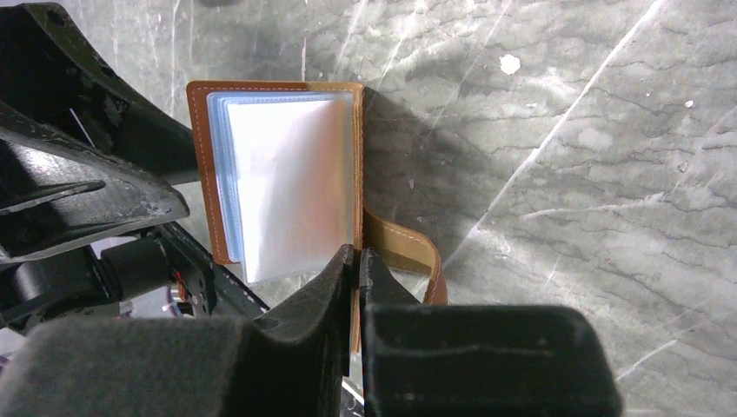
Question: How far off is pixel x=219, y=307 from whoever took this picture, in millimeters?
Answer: Approx. 401 millimeters.

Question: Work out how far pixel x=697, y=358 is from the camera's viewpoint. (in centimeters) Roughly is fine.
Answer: Approx. 12 centimeters.

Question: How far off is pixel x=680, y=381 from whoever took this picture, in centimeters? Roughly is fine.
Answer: Approx. 13 centimeters.

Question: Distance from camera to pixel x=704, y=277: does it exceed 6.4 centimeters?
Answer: Yes.

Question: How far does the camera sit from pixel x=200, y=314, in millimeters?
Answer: Approx. 423 millimeters.

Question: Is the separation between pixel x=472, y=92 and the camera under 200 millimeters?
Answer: Yes.

